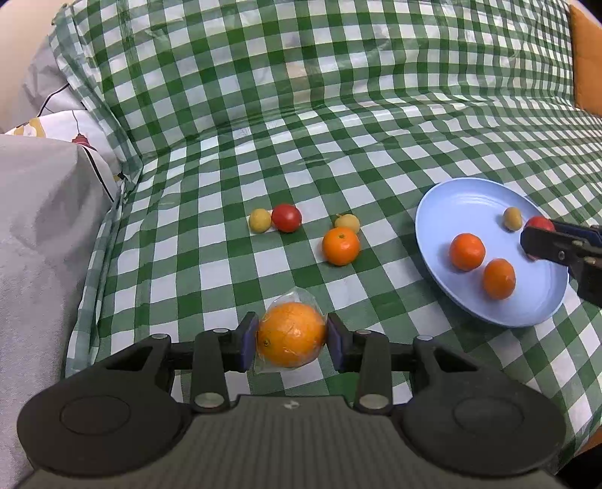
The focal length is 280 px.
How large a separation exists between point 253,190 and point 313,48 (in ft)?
0.998

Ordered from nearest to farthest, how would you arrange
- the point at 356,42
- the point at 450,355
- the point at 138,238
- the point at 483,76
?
the point at 450,355 → the point at 138,238 → the point at 356,42 → the point at 483,76

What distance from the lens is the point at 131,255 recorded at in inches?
12.61

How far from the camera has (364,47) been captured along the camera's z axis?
41.9 cm

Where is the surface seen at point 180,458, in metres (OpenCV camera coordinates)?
(-0.021, 0.039, 0.038)

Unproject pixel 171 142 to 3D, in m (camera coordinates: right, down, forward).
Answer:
(-0.230, -0.204, 0.462)

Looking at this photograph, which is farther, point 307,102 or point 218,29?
point 307,102

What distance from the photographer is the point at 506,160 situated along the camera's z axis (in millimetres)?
343

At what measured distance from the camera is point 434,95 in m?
0.480

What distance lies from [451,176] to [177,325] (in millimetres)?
388

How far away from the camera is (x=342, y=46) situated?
1.358 ft

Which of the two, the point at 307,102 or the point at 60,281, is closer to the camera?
the point at 60,281

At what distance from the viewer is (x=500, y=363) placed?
7.21 inches

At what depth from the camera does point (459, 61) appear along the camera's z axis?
443 mm

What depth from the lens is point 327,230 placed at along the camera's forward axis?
31.3 cm

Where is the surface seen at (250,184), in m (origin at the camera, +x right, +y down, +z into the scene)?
(-0.060, -0.091, 0.372)

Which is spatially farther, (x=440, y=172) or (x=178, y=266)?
(x=440, y=172)

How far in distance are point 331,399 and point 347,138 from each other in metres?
0.424

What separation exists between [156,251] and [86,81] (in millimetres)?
347

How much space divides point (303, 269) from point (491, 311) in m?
0.198

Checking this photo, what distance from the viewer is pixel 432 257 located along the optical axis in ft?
0.847

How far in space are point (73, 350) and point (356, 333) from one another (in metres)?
0.282

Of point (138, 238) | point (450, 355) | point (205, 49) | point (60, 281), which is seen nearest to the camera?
point (450, 355)
